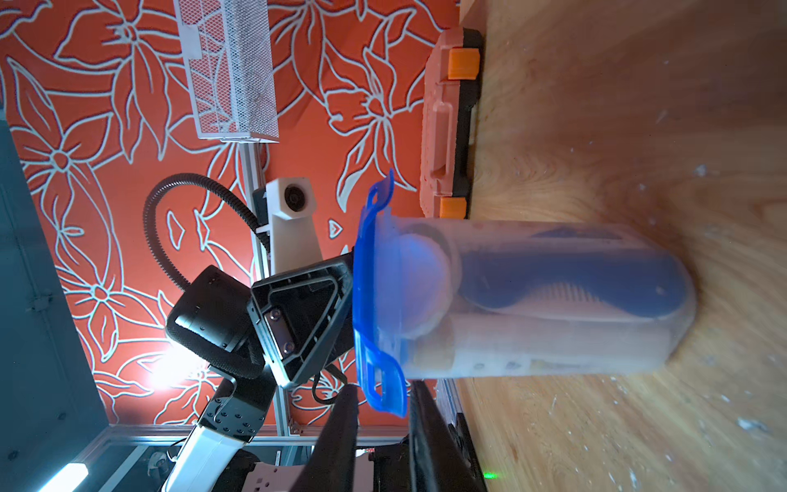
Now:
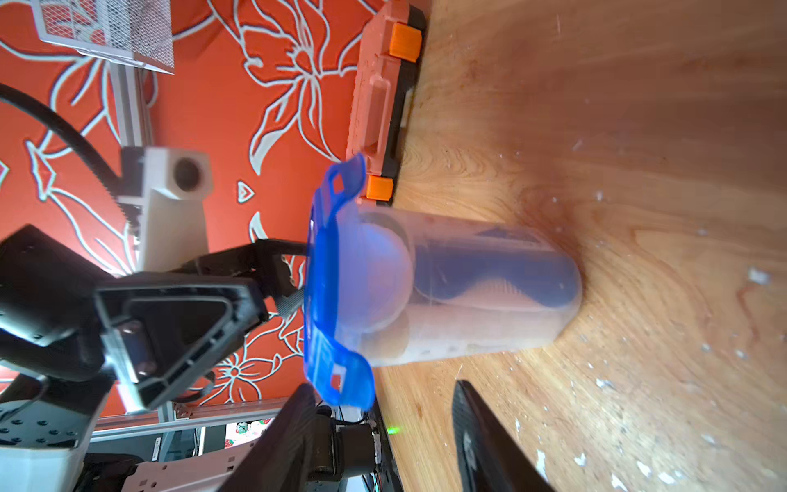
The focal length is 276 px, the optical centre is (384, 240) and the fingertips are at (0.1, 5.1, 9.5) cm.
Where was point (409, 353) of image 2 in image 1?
[459, 365]
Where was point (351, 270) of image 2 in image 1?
[384, 278]
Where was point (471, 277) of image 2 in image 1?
[528, 283]
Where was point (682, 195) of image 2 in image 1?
out of view
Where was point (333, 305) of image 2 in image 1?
[371, 312]
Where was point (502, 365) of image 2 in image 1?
[603, 397]
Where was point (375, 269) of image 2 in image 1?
[414, 278]
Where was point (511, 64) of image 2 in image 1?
[571, 51]
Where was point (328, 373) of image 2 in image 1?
[372, 378]
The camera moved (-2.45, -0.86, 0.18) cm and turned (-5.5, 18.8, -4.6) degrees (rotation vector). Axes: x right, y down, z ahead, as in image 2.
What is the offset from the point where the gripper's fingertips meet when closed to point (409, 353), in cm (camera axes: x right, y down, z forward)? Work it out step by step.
Same point in image 1: (459, 365)
Lens distortion: small
With the camera's turn undone = (459, 365) rotated by (5.5, -18.8, 4.6) degrees = (357, 333)
Parallax in x = 357 - 409 = -52 px
Pixels from centre = 357 - 384 = -27 px
Depth = (focal length × move right - pixels from centre × move ahead) / parallax = (276 × (-2.45) - (-27) × 0.18) / (-52) = (-676.2 - (-4.86)) / (-52) = -671.34 / (-52) = 12.9 cm
Right of the camera ≈ 1.1 cm
Down from the camera ≈ 4.9 cm
Offset = (right, down, depth) - fingertips = (1.1, 4.9, 12.9) - (0.1, 5.1, 9.5) = (1.0, -0.2, 3.4) cm
Between the fingers? no
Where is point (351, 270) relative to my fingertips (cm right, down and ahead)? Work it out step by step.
Same point in image 1: (384, 278)
Lens distortion: small
With the camera's turn undone = (384, 278) rotated by (5.5, -18.8, 4.6) degrees = (288, 249)
Parallax in x = 288 - 351 = -63 px
Pixels from centre = 288 - 384 = -96 px
Depth = (focal length × move right - pixels from centre × move ahead) / parallax = (276 × (-2.45) - (-96) × 0.18) / (-63) = (-676.2 - (-17.28)) / (-63) = -658.92 / (-63) = 10.5 cm
Right of the camera = (x - centre x) × depth / focal length = (351 - 384) × 10.5 / 276 = -1.3 cm
Down from the camera = (y - centre y) × depth / focal length = (270 - 240) × 10.5 / 276 = 1.1 cm
Offset = (right, down, depth) - fingertips = (-1.3, 1.1, 10.5) - (0.1, 5.1, 9.5) = (-1.4, -4.0, 1.0) cm
Between the fingers? no
